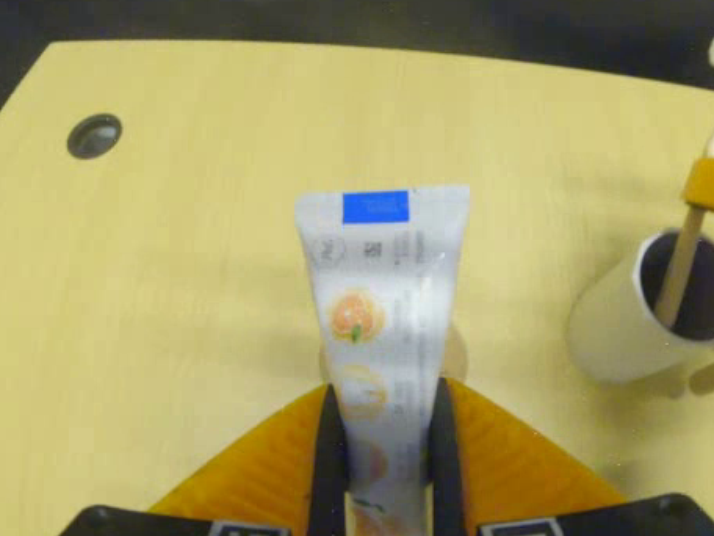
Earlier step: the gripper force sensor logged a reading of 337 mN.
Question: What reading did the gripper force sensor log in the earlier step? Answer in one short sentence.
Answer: The gripper force sensor logged 337 mN.

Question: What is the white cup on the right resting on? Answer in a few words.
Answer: The light wooden tabletop.

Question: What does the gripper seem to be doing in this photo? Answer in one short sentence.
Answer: It seems to be picking up or moving a white tube with pictures of fruit on it.

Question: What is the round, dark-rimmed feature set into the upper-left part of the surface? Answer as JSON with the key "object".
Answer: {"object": "hole in the tabletop"}

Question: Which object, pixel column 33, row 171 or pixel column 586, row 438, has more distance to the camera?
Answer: pixel column 33, row 171

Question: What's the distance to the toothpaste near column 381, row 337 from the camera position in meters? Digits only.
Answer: 0.110

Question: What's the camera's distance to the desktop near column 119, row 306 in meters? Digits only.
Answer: 0.344

